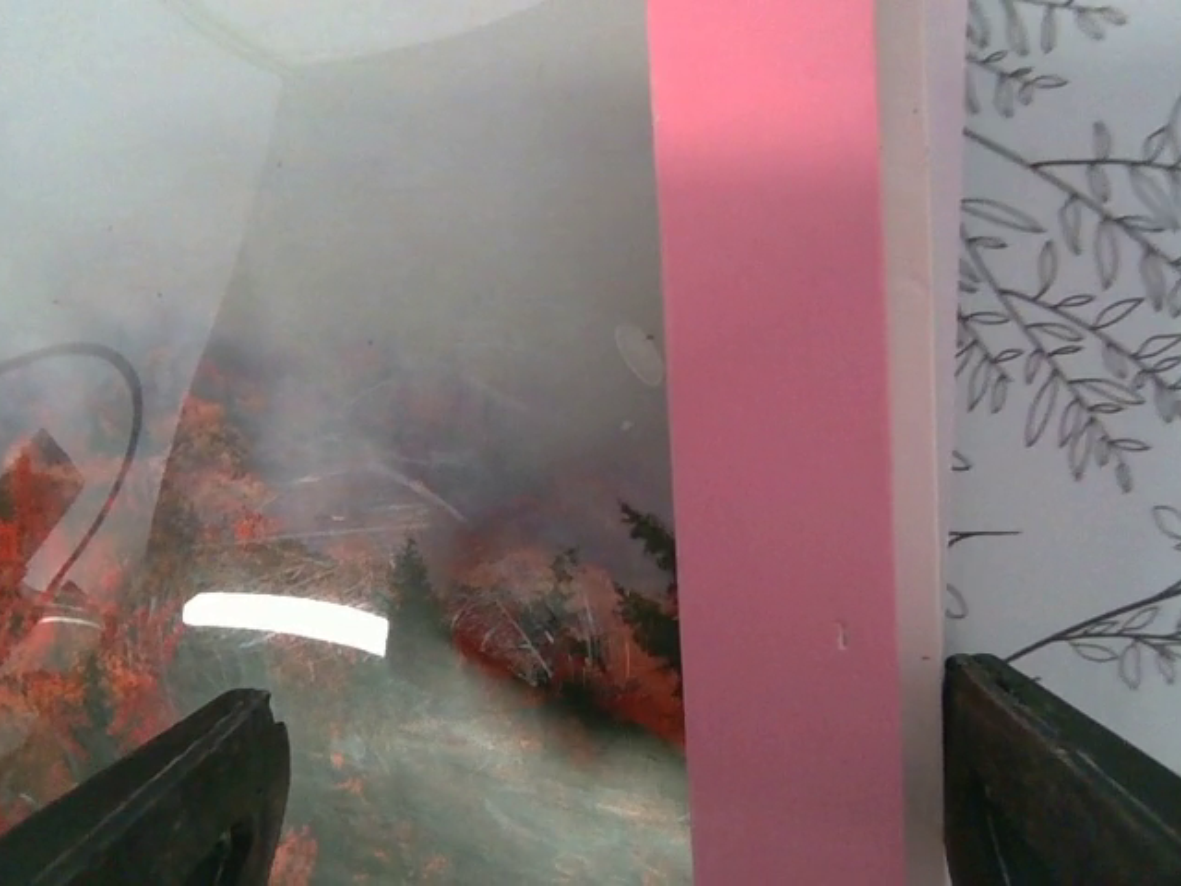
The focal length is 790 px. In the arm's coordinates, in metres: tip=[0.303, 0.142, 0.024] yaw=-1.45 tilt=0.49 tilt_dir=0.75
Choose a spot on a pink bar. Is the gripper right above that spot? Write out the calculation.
Pink bar: pixel (764, 63)
Going straight down, the gripper lands at: (612, 686)
Offset right in the image ≈ 0.024 m
Offset up in the image ≈ 0.072 m
Image right, in the arm's axes = (cos(yaw), sin(yaw)) = (cos(-1.45), sin(-1.45)) = (0.121, -0.993)
Image up, in the arm's axes = (-sin(yaw), cos(yaw)) = (0.993, 0.121)
Move = offset right * image right + offset up * image up = 0.024 * (0.121, -0.993) + 0.072 * (0.993, 0.121) = (0.074, -0.015) m
New position = tip + move = (0.303, 0.142) + (0.074, -0.015) = (0.377, 0.127) m
Distance to move = sqrt(0.074^2 + (-0.015)^2) = 0.076 m
Lined up (within 0.02 m)? 0.076 >= 0.02, so no
